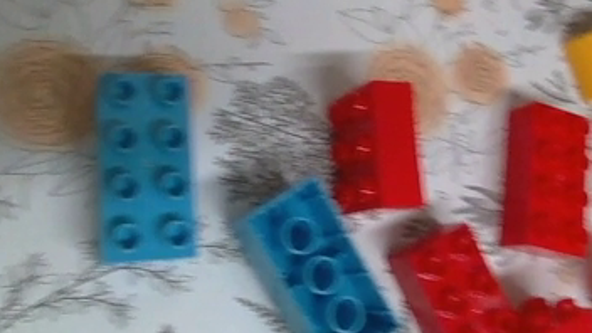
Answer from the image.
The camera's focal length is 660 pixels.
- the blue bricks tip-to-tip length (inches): 2.5
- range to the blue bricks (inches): 8.6
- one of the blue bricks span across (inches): 1.2
